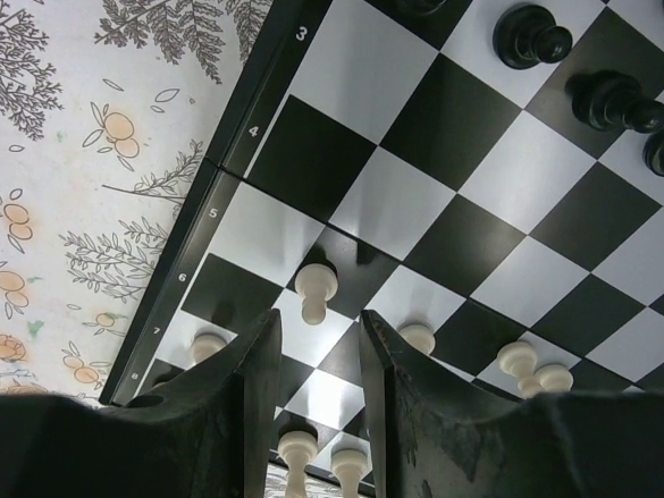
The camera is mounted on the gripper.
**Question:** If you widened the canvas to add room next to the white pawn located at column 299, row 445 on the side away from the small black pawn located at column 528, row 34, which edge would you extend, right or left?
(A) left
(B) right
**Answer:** (A) left

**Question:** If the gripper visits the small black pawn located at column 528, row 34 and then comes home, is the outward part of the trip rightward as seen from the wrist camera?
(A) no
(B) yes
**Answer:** (B) yes

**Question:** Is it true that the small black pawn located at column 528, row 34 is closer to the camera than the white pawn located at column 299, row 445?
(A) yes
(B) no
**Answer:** (A) yes

